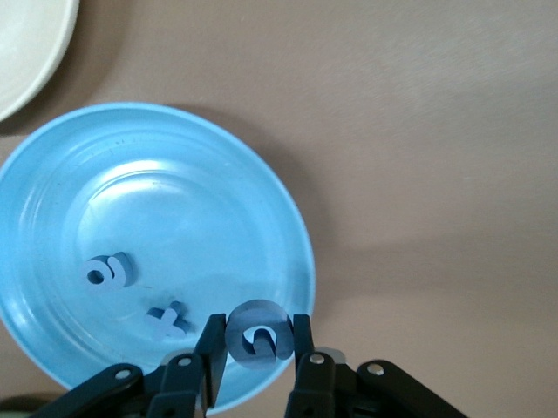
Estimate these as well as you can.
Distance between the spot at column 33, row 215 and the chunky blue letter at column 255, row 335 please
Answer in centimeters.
16.5 centimeters.
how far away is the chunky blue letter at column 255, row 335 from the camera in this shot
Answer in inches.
5.7 inches.
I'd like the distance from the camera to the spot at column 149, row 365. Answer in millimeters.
232 millimeters.
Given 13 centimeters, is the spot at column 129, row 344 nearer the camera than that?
No.
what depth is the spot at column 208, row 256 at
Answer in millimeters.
214 millimeters.
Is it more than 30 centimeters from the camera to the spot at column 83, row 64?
No.
